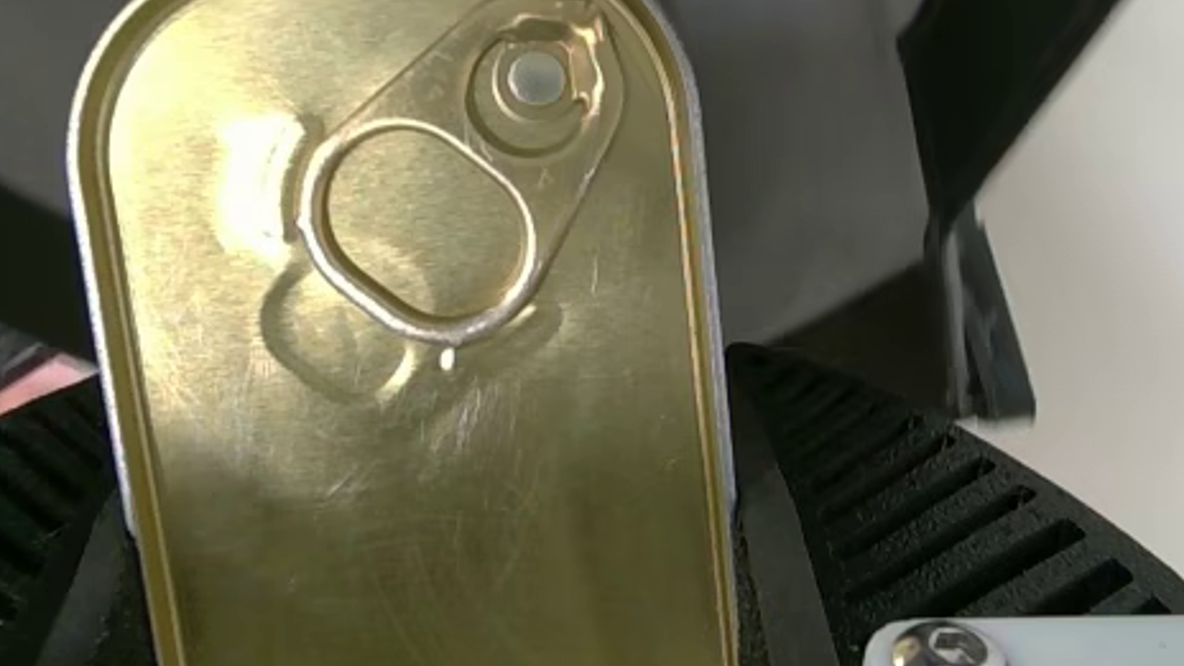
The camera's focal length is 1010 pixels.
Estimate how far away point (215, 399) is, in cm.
8.7
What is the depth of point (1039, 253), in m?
0.261
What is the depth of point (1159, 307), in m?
0.258
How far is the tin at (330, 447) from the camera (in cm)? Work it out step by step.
Physical span: about 5.3 cm
Endpoints: (120, 470), (722, 405)
Span in pixels = sqrt((722 - 120)^2 + (470 - 405)^2) = 605 px
Distance = focal length * physical span / span in pixels = 1010 * 5.3 / 605 = 8.8 cm
